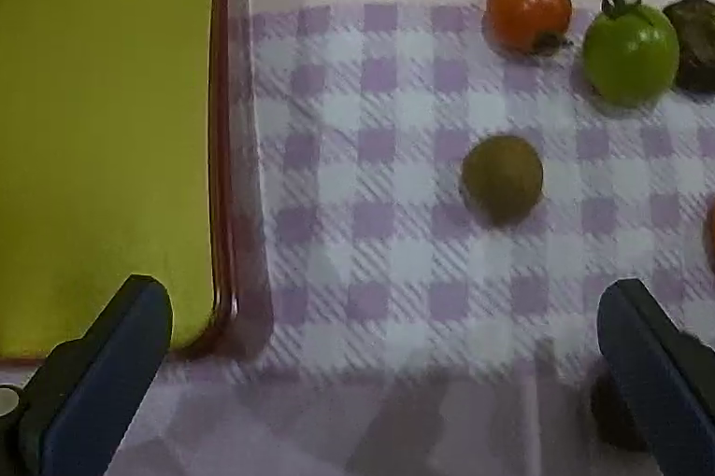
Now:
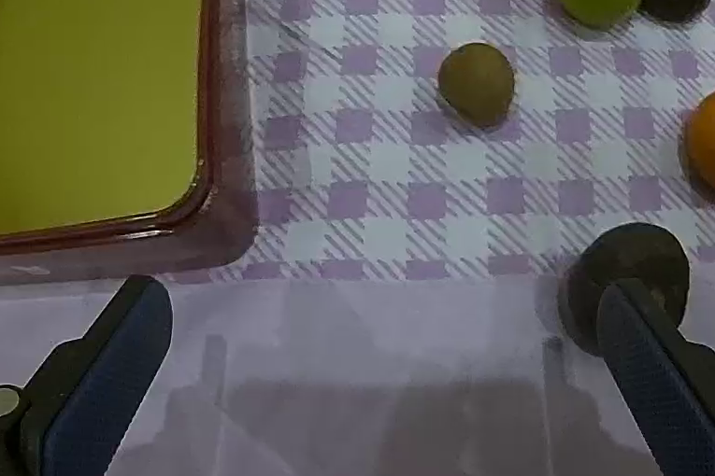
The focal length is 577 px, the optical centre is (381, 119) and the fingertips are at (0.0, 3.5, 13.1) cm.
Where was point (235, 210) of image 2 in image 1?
[250, 309]
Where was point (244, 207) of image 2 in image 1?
[259, 306]
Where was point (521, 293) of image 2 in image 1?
[544, 397]
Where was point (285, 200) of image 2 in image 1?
[302, 299]
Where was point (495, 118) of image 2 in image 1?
[521, 211]
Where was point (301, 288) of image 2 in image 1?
[320, 393]
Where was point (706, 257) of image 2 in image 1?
out of view
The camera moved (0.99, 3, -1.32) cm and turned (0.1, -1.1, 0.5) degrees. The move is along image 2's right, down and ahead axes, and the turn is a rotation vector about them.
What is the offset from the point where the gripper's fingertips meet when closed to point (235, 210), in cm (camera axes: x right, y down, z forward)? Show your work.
Same point in image 1: (250, 309)
Lens distortion: too large to triangulate
Estimated depth ≈ 15.5 cm
Right of the camera = (x - centre x) * depth / focal length = (235 - 381) * 15.5 / 577 = -3.9 cm
Down from the camera = (y - centre y) * depth / focal length = (210 - 119) * 15.5 / 577 = 2.4 cm
Offset = (right, down, depth) - fingertips = (-3.9, 2.4, 15.5) - (0.0, 3.5, 13.1) = (-3.9, -1.1, 2.4) cm
Would the fingertips close on that exact spot? no
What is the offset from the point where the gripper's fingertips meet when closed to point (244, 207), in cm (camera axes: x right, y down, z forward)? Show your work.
Same point in image 1: (259, 306)
Lens distortion: too large to triangulate
Estimated depth ≈ 16.5 cm
Right of the camera = (x - centre x) * depth / focal length = (244 - 381) * 16.5 / 577 = -3.9 cm
Down from the camera = (y - centre y) * depth / focal length = (207 - 119) * 16.5 / 577 = 2.5 cm
Offset = (right, down, depth) - fingertips = (-3.9, 2.5, 16.5) - (0.0, 3.5, 13.1) = (-3.9, -1.0, 3.4) cm
Would the fingertips close on that exact spot? no
